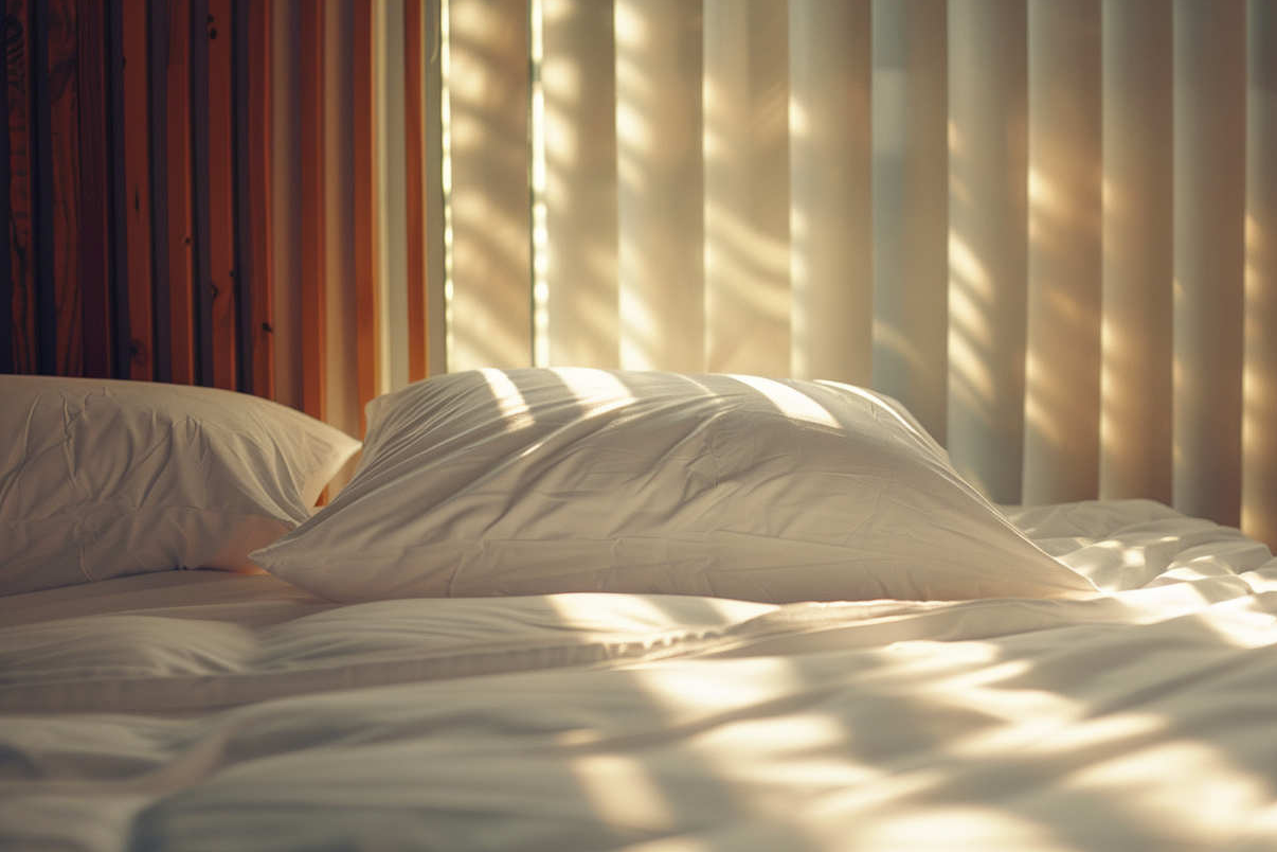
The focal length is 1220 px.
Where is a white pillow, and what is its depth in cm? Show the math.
Pixel: (657, 494)
Opposite edges: (252, 556), (1089, 585)
Span in the image = √((1089 − 252)² + (585 − 556)²) = 838 px
Actual span ≈ 65.0 cm
Depth = focal length × actual span / span in the image = 1220 × 65.0 / 838 = 94.6 cm
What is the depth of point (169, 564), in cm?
108.9
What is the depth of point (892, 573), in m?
0.931
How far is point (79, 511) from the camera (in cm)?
106.6
